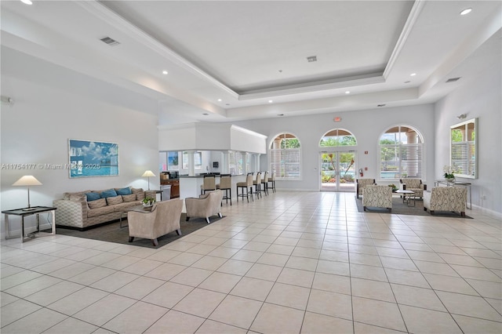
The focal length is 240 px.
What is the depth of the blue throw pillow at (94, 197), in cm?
601.6
